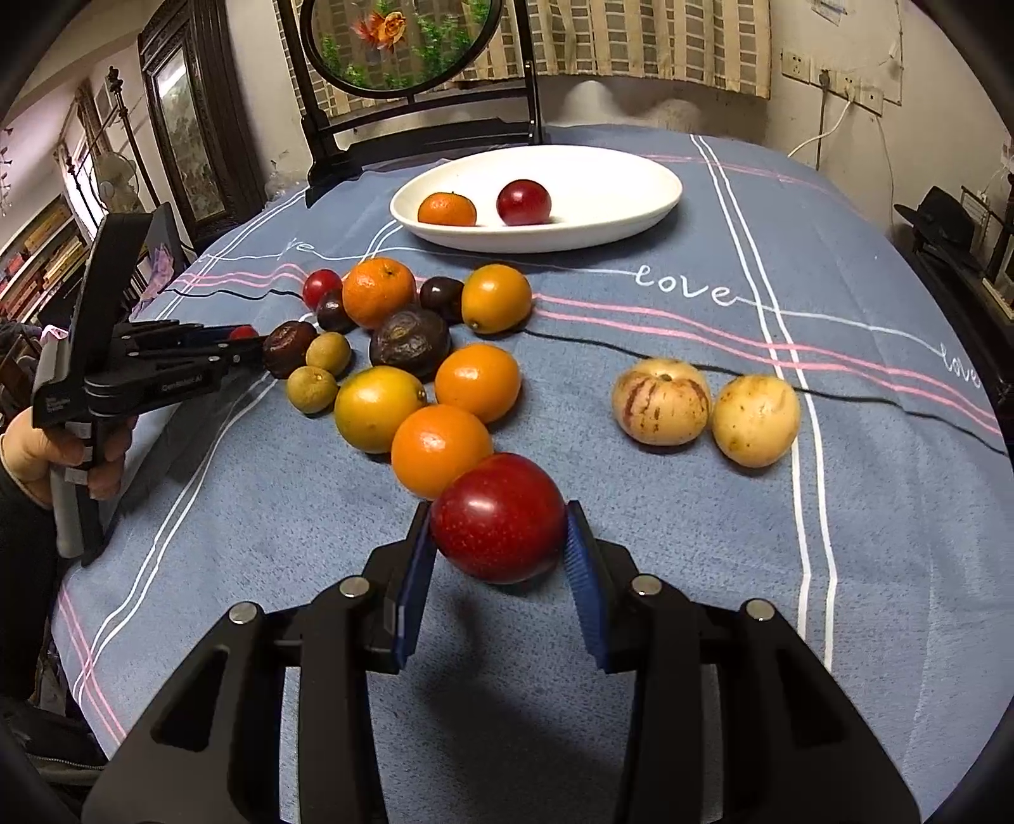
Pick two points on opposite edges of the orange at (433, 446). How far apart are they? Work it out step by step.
True size ≈ 3.7 cm
Endpoints: (396, 477), (474, 415)
Size in the image = sqrt((474 - 396)^2 + (477 - 415)^2) = 100 px
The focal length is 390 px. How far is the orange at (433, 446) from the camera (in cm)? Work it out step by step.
Depth = focal length * true size / size in the image = 390 * 3.7 / 100 = 14.4 cm
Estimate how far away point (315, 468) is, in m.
0.17
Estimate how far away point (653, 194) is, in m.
0.29
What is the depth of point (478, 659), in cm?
10.9
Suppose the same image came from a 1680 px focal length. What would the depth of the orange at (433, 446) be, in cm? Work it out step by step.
Depth = focal length * true size / size in the image = 1680 * 3.7 / 100 = 62.2 cm
